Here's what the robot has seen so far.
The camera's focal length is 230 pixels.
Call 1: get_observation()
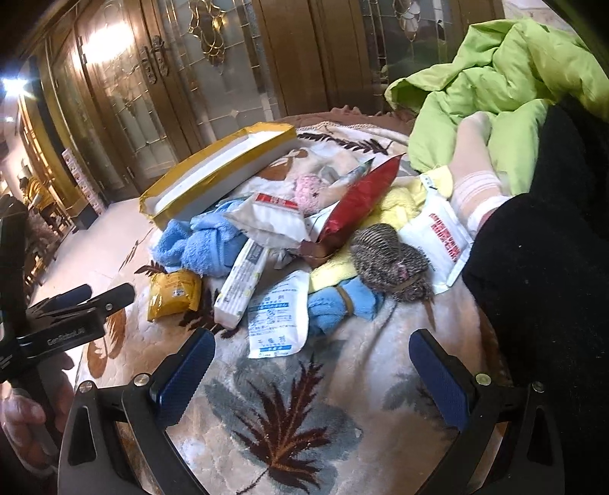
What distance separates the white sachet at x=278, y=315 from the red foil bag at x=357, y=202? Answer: roughly 4.7 inches
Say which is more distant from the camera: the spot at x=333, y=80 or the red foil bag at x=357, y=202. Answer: the spot at x=333, y=80
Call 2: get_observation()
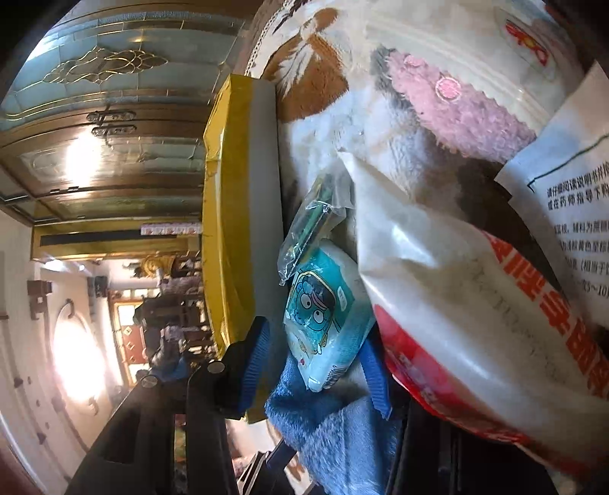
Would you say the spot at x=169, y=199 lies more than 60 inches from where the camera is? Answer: yes
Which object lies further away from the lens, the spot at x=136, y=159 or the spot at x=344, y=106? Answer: the spot at x=136, y=159
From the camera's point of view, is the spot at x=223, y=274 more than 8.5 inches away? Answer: no
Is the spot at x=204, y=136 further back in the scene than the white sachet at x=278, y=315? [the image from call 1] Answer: yes
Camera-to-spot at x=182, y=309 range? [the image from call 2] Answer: roughly 110.6 inches
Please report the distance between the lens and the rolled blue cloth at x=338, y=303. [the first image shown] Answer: roughly 7.2 inches
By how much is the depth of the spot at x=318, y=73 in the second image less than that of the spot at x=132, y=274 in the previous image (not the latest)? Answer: 7.2 inches
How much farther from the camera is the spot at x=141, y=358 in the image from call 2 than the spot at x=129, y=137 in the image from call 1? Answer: 78.8 inches
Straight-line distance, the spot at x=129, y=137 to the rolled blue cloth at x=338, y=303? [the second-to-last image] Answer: roughly 75.6 inches
